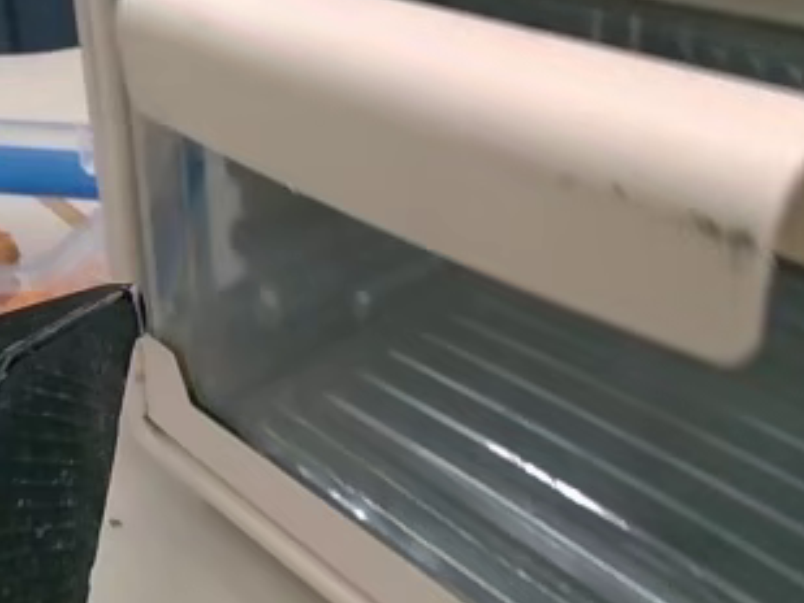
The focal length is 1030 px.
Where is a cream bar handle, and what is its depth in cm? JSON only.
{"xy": [495, 159], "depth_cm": 13.4}
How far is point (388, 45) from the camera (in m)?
0.151
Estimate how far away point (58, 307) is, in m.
0.089
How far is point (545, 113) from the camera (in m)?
0.129
